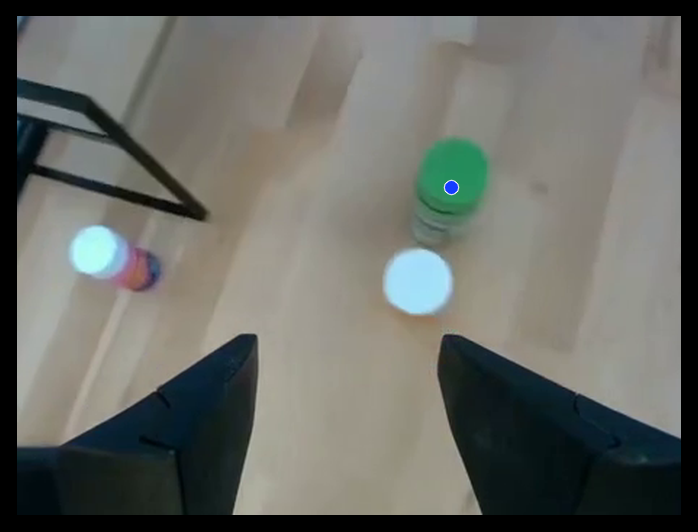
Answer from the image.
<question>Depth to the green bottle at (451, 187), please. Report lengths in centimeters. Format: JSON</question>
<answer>{"result_cm": 30.6}</answer>
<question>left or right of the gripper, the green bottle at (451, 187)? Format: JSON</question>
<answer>{"result": "right"}</answer>
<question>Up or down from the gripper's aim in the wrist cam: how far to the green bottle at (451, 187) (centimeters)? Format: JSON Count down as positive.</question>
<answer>{"down_cm": -0.8}</answer>
